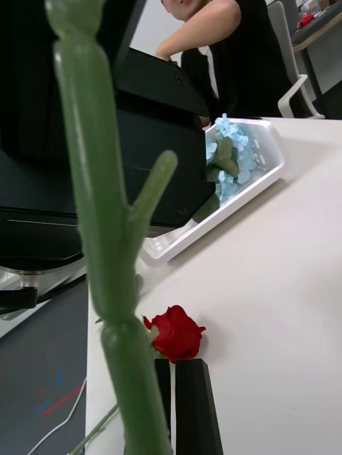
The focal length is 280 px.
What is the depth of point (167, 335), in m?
0.370
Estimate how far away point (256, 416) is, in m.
0.290
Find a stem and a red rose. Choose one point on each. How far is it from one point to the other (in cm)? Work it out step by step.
Stem: at (99, 427), depth ≈ 39.2 cm
Red rose: at (176, 335), depth ≈ 36.9 cm
Offset across the image ≈ 17.7 cm
Depth offset = 39.2 - 36.9 = 2.3 cm
Distance = √(offset across the image² + depth offset²) = √(17.7² + 2.3²) = 17.8 cm
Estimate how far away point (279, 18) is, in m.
1.146
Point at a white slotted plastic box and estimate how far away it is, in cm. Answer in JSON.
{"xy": [268, 151], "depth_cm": 57.8}
